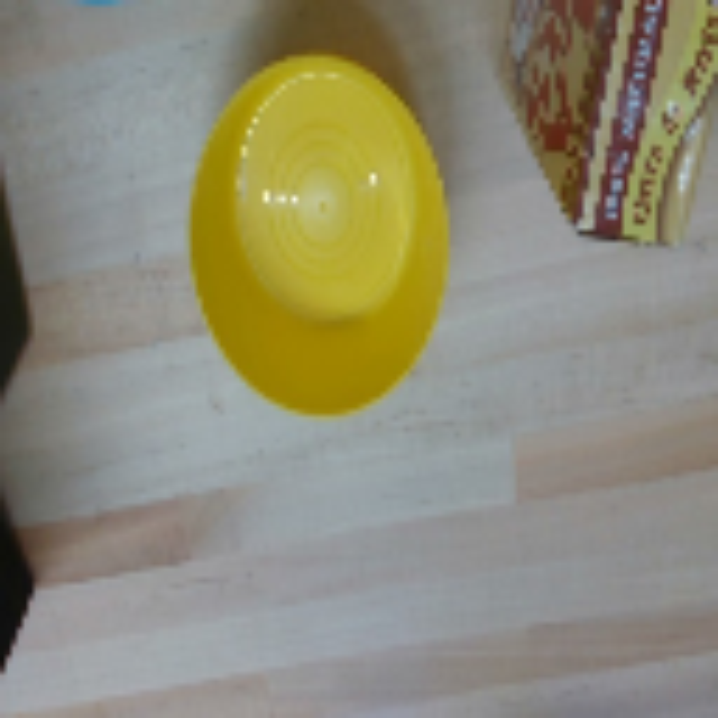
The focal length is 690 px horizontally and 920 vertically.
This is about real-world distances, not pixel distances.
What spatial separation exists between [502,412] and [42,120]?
0.853 ft

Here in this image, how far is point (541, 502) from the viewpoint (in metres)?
0.41

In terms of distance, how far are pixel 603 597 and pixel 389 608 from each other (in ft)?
0.44

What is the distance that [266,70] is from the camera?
29.7 centimetres

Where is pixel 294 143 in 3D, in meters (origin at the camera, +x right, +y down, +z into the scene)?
(-0.032, -0.077, 0.333)

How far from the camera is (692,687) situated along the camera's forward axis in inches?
18.26

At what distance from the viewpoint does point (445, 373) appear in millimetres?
379

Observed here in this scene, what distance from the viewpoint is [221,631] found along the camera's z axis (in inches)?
17.51

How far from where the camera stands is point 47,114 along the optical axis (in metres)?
0.33

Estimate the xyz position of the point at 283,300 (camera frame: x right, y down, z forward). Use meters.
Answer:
(-0.040, -0.022, 0.357)

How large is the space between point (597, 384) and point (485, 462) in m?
0.07

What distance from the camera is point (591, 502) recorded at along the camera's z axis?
0.41m

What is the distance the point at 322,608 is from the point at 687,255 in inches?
10.27

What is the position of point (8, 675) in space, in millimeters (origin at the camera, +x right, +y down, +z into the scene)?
(-231, 157, 458)

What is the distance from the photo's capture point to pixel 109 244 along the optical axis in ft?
1.16

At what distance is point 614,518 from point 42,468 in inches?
13.16

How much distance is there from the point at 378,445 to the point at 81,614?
20.8 cm

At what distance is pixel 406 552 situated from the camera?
16.66 inches
